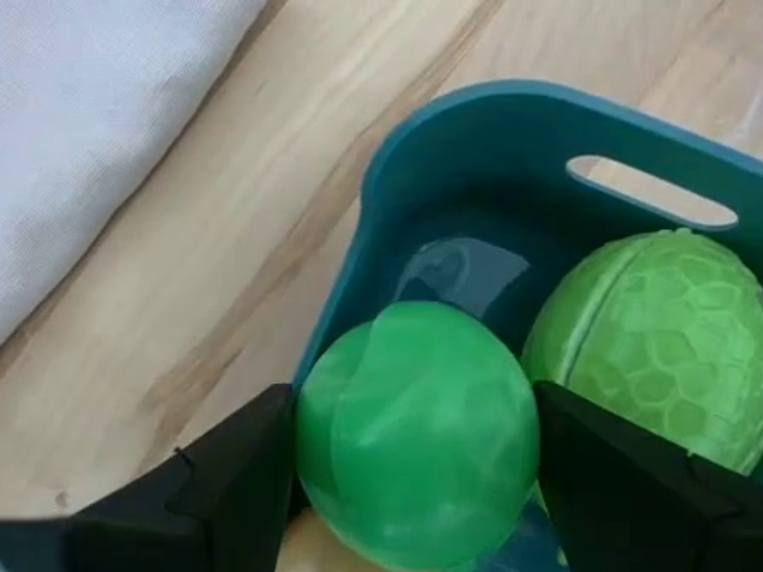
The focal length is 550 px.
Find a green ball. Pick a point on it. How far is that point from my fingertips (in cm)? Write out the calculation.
Where the fingertips would meet: pixel (411, 404), depth ≈ 10.9 cm
Green ball: pixel (414, 413), depth ≈ 8.0 cm
Forward = object depth - fingertip depth = 8.0 - 10.9 = -2.9 cm
Right of the fingertips ≈ -0.2 cm
Down from the fingertips ≈ -0.3 cm
Straight-line distance = sqrt(forward^2 + right^2 + down^2) = sqrt((-2.9)^2 + (-0.2)^2 + (-0.3)^2) = 2.9 cm
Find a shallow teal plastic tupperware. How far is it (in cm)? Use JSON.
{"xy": [483, 220], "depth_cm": 13.5}
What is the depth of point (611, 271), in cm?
10.2
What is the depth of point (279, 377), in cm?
14.2
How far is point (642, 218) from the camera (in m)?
0.117
